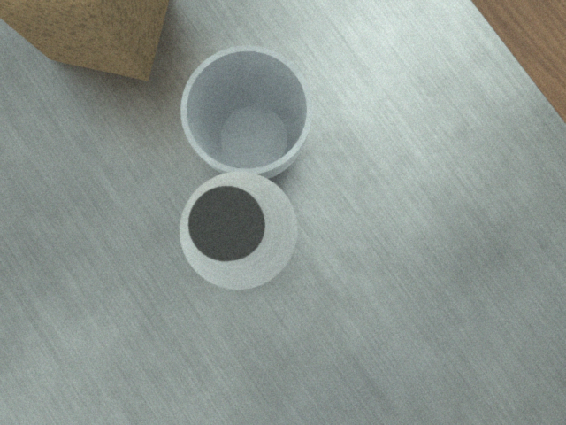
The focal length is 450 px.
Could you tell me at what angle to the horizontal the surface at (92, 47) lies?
Around 90 deg
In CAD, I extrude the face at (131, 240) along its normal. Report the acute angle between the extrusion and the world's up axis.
Around 0 deg
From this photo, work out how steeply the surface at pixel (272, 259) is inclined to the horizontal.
Around 63 deg
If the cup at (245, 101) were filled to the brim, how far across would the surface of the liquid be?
Around 7.3 cm
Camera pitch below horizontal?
Around 85 deg
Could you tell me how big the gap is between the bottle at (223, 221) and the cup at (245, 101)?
Around 0.5 cm
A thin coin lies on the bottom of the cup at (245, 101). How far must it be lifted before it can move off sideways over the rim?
Around 7.1 cm
